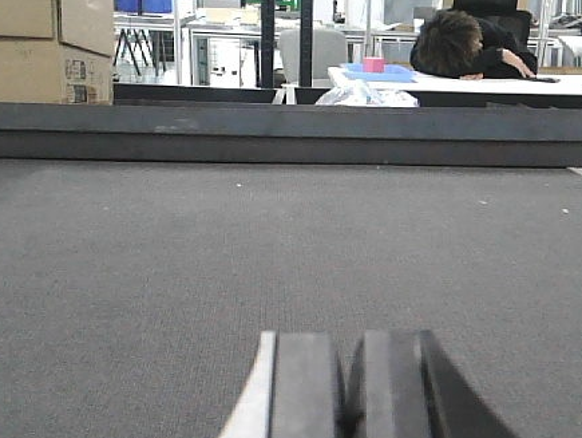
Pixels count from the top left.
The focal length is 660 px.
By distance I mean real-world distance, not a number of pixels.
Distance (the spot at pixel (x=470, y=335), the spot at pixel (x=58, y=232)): 403 mm
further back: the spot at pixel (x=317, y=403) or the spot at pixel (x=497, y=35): the spot at pixel (x=497, y=35)
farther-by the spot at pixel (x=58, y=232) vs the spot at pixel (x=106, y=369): 236 mm
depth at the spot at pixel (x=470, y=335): 464 mm
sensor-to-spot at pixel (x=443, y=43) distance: 2216 mm
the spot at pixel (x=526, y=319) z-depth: 490 mm
